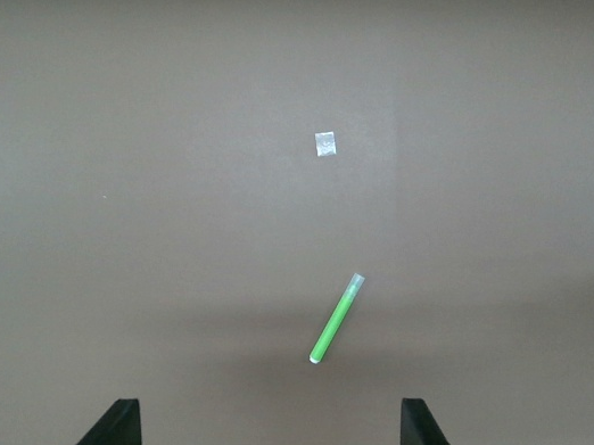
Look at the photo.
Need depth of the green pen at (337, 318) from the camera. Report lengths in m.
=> 0.566 m
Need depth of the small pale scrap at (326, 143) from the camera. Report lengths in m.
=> 0.573 m
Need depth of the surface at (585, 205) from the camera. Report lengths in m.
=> 0.561 m
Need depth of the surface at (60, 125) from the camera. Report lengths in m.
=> 0.588 m
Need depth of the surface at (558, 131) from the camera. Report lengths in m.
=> 0.560 m
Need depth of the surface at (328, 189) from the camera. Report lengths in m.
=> 0.575 m
